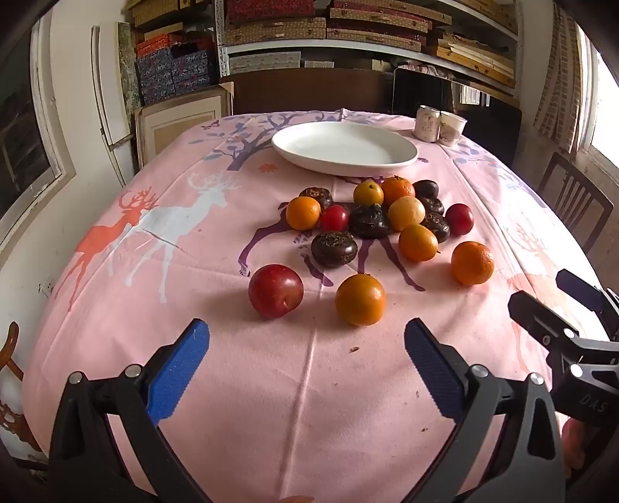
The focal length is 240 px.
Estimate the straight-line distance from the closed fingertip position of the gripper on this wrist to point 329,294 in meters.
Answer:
0.07

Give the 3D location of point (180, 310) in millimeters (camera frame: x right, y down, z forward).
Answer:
(-110, 49, 184)

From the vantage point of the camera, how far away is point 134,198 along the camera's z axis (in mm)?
307

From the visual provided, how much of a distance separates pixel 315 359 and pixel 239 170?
316 mm

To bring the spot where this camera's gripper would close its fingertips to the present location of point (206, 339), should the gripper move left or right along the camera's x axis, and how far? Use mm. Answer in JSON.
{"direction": "left", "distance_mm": 49}

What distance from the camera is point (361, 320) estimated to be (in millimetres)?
162

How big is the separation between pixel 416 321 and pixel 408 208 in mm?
162

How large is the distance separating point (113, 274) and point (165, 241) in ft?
0.25

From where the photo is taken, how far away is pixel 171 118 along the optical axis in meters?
1.03

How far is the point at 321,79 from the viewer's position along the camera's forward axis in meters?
1.00

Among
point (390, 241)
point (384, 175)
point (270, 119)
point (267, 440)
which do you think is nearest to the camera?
point (267, 440)

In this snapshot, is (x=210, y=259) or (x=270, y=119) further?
(x=270, y=119)

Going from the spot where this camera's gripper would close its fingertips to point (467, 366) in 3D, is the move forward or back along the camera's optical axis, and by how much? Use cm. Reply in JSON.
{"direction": "back", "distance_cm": 6.6}

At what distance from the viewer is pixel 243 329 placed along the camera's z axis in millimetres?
174

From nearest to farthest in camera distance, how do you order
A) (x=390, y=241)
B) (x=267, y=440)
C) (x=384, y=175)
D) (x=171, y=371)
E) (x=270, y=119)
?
(x=171, y=371) < (x=267, y=440) < (x=390, y=241) < (x=384, y=175) < (x=270, y=119)

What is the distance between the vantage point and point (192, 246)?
0.790 ft

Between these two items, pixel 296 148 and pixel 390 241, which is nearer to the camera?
pixel 390 241

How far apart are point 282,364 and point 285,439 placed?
5.4 centimetres

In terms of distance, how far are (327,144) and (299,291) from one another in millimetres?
357

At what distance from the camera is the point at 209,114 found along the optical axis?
1.05m

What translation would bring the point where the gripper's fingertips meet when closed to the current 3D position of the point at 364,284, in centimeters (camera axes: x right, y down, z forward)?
(4.1, -1.4, 3.3)

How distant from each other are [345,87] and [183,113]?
2.946 feet

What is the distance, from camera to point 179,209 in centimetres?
28.7

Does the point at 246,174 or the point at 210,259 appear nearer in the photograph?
the point at 210,259

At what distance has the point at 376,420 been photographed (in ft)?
0.39

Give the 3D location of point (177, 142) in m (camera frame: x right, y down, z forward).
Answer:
(-0.331, -0.289, 0.498)

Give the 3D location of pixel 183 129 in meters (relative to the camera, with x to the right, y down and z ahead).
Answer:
(-0.694, -0.709, 1.079)
